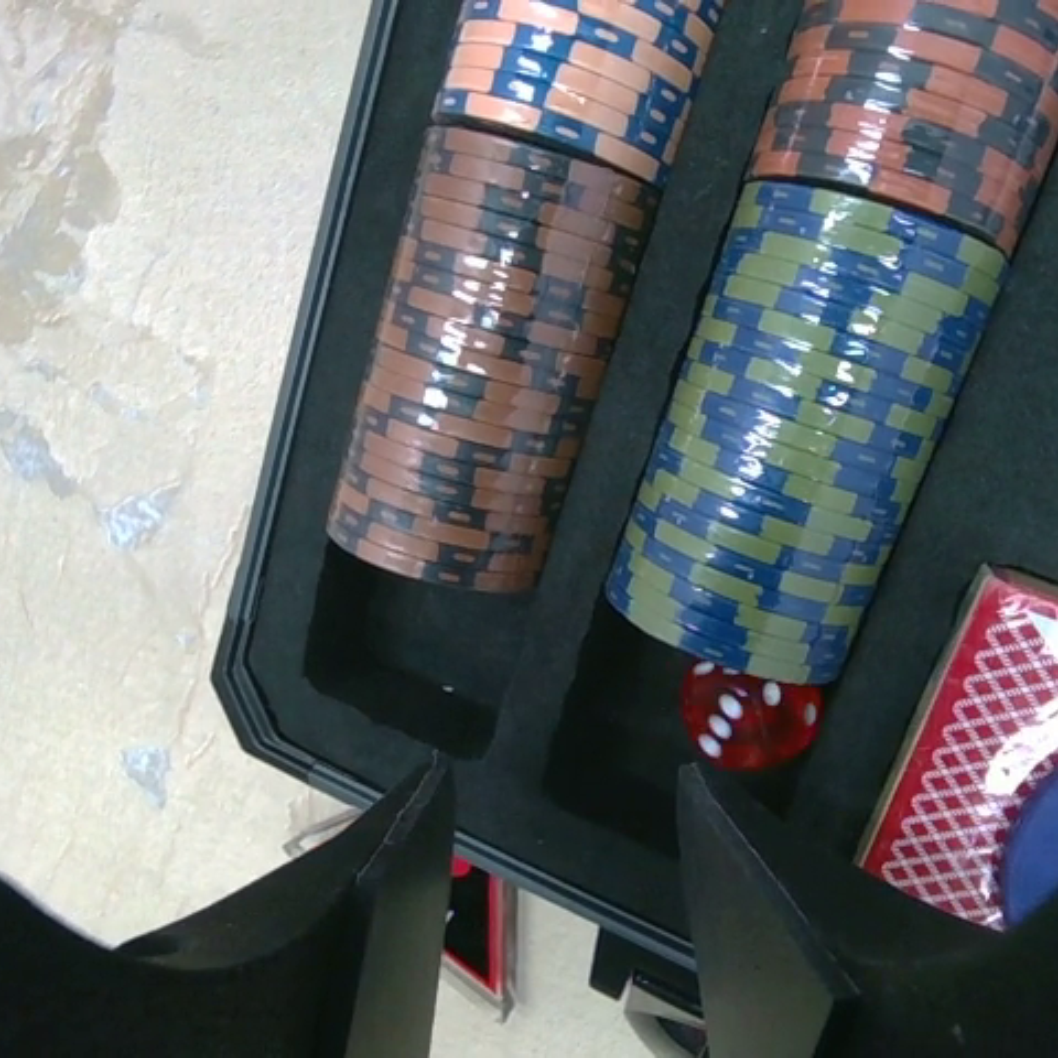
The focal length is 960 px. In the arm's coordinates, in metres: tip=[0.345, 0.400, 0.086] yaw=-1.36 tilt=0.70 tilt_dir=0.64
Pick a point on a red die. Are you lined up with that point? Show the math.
Red die: pixel (748, 717)
Spot straight below the gripper: (624, 716)
Error right in the picture ≈ 0.023 m
Error up in the picture ≈ 0.004 m
Picture right, in the arm's axes = (cos(yaw), sin(yaw)) = (cos(-1.36), sin(-1.36)) = (0.209, -0.978)
Picture up, in the arm's axes = (-sin(yaw), cos(yaw)) = (0.978, 0.209)
Move = error right * picture right + error up * picture up = 0.023 * (0.209, -0.978) + 0.004 * (0.978, 0.209) = (0.009, -0.022) m
New position = tip + move = (0.345, 0.400) + (0.009, -0.022) = (0.354, 0.378) m
Distance to move = sqrt(0.009^2 + (-0.022)^2) = 0.024 m
Lined up (within 0.02 m)? 0.024 >= 0.02, so no
